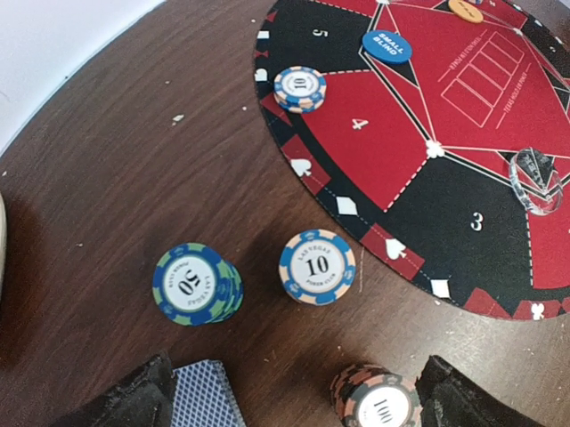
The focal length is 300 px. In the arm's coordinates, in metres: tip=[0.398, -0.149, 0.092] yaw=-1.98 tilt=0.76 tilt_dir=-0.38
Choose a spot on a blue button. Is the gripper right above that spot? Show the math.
Blue button: pixel (386, 46)
Where the gripper would land: (300, 354)
Gap right in the image ~ 0.084 m
Gap up in the image ~ 0.254 m
Image right, in the arm's axes = (cos(yaw), sin(yaw)) = (cos(-1.98), sin(-1.98)) = (-0.398, -0.917)
Image up, in the arm's axes = (-sin(yaw), cos(yaw)) = (0.917, -0.398)
Move = gap right * image right + gap up * image up = 0.084 * (-0.398, -0.917) + 0.254 * (0.917, -0.398) = (0.199, -0.178) m
New position = tip + move = (0.398, -0.149) + (0.199, -0.178) = (0.597, -0.327) m
Distance to move = sqrt(0.199**2 + (-0.178)**2) = 0.267 m
Lined up (within 0.02 m)? 0.267 >= 0.02, so no
